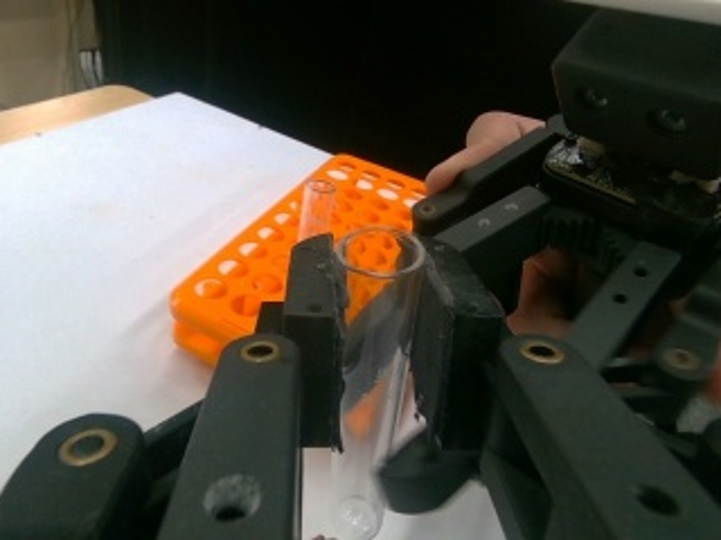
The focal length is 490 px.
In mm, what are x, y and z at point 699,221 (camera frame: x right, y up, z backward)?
(83, 12, -127)

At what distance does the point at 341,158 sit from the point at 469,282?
353 mm

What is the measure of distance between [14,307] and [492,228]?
28.2cm

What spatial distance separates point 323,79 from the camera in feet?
3.800

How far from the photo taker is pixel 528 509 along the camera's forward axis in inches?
2.72

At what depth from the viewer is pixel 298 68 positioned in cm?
118.3

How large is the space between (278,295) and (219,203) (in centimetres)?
17.9

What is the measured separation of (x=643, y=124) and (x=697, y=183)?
0.080 ft

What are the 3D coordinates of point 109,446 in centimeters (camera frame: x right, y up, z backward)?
(-3.0, -2.1, -5.6)

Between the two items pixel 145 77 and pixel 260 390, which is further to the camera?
pixel 145 77

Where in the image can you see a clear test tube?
[368, 372]

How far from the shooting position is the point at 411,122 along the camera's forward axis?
1093 mm

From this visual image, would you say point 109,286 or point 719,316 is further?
point 109,286

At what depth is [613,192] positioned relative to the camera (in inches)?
5.38

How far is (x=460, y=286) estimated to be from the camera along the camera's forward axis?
88mm

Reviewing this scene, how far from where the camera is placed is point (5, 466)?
0.207 meters

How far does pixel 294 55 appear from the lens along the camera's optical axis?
1175mm

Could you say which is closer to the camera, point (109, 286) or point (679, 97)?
point (679, 97)
